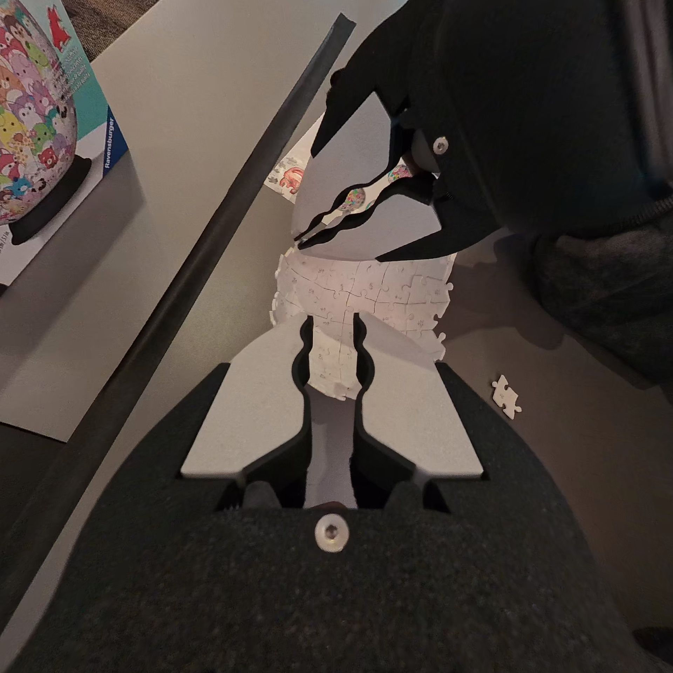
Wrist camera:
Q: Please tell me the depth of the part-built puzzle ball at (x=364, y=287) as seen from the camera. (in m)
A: 0.241 m
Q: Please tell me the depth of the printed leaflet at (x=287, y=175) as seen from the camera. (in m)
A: 0.284 m
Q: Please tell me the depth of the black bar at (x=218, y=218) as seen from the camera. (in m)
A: 0.252 m
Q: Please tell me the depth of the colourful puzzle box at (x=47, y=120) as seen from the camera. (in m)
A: 0.176 m
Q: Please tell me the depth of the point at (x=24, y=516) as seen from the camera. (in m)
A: 0.169 m
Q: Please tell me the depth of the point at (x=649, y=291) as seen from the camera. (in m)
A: 0.285 m
